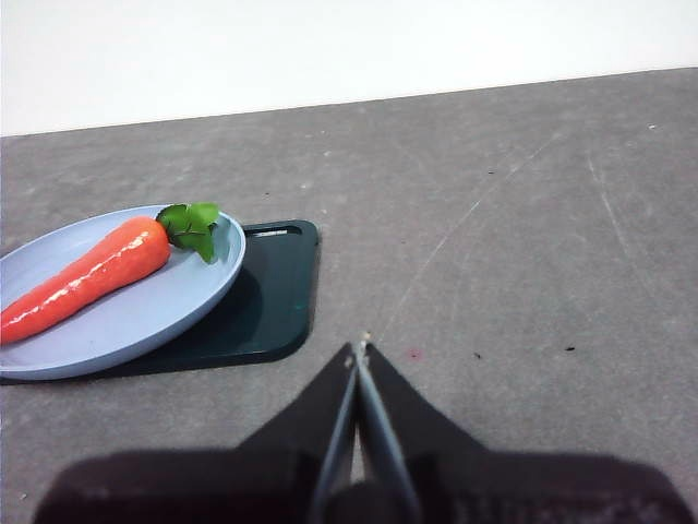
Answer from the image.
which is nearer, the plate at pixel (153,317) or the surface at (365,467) Going with the surface at (365,467).
